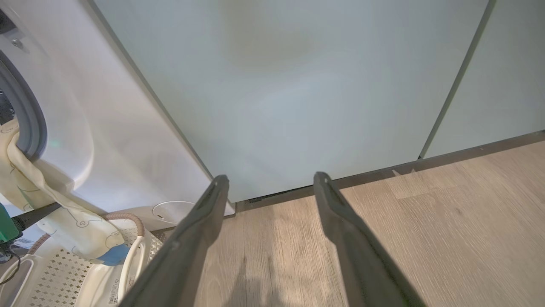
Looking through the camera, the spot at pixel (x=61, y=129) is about 28.6 cm away.
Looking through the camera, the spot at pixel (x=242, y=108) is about 28.2 cm away.
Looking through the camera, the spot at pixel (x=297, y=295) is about 39.9 cm away.
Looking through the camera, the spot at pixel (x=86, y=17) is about 18.2 cm away.
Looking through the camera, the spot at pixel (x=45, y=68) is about 22.2 cm away.
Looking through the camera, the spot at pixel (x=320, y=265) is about 42.5 cm away.
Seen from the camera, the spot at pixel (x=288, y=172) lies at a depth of 40.5 cm.
